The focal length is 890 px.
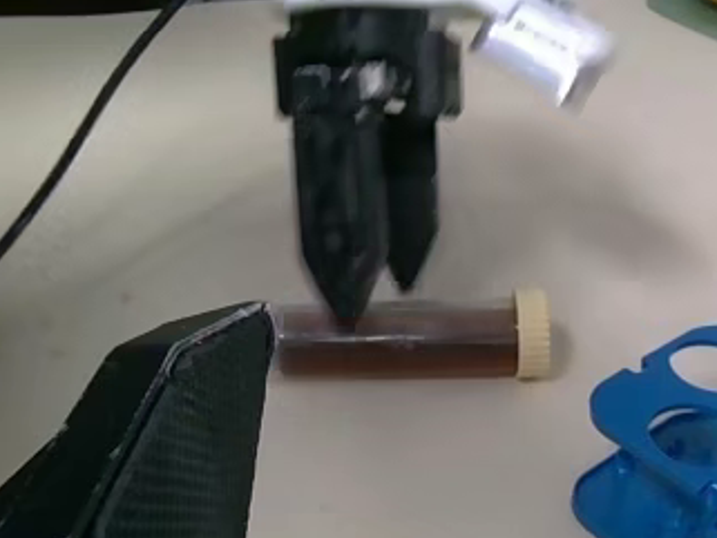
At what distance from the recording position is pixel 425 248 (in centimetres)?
32.9

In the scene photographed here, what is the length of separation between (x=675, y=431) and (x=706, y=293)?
14.2cm

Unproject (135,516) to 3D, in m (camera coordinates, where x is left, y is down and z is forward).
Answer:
(0.017, 0.019, 0.068)

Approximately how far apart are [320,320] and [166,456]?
9.68 inches

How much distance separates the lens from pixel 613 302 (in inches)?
14.41

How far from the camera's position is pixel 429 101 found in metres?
0.299

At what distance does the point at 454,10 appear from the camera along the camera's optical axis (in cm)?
29.1

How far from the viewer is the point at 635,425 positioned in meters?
0.240

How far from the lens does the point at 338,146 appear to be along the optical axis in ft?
0.913

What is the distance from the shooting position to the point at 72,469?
0.068 metres

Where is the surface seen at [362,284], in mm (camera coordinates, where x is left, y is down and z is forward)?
(-2, 5, 285)

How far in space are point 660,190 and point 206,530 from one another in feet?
1.367

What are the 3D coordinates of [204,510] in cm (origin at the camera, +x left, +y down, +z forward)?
(1.4, 2.2, 8.1)

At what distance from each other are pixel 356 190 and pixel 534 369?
0.094 m

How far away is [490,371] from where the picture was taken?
31.8cm

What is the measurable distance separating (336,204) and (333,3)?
0.064 meters

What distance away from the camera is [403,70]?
29.1 cm

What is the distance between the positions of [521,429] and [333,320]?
7.6 cm
